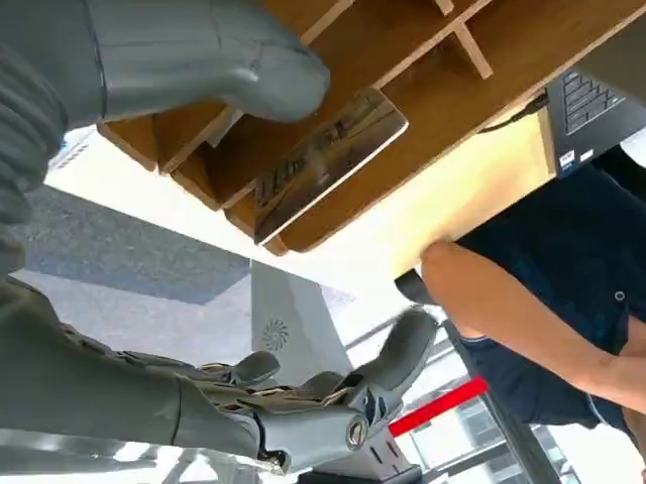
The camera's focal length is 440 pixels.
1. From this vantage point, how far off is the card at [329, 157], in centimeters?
13.0
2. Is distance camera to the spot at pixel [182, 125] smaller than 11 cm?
no
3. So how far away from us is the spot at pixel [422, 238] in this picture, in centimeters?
55.7
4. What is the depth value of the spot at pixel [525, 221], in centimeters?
68.8
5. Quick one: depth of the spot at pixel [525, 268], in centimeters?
65.3
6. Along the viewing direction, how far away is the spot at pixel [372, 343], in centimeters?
368.2
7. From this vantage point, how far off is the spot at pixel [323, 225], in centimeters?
17.1
